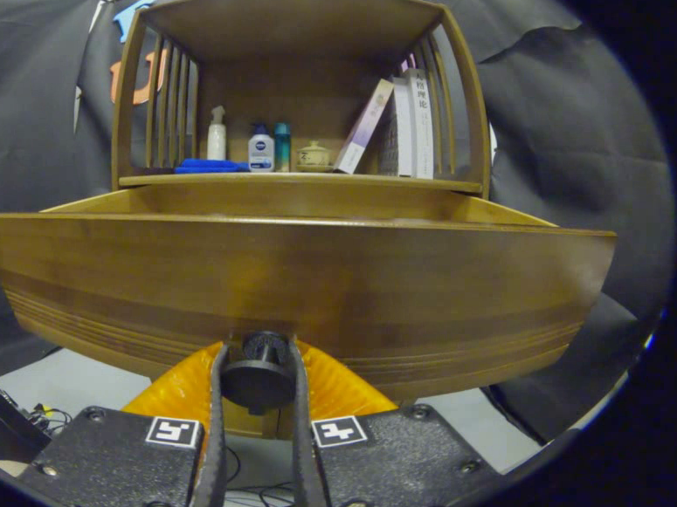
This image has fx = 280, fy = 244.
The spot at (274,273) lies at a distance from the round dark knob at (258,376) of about 55 mm.
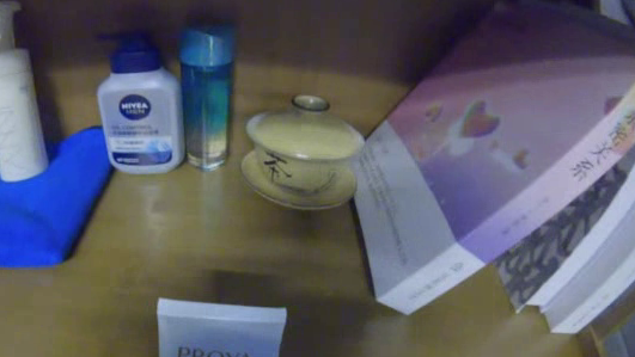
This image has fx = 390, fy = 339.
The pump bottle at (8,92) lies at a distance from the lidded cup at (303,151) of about 222 mm.
